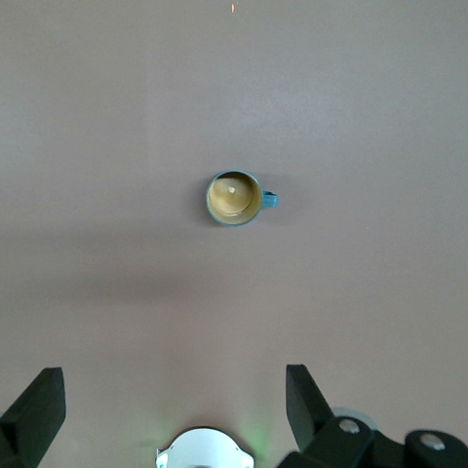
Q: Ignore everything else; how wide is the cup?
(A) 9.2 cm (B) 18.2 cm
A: (A)
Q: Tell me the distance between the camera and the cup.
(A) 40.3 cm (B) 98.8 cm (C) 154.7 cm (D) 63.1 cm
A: (D)
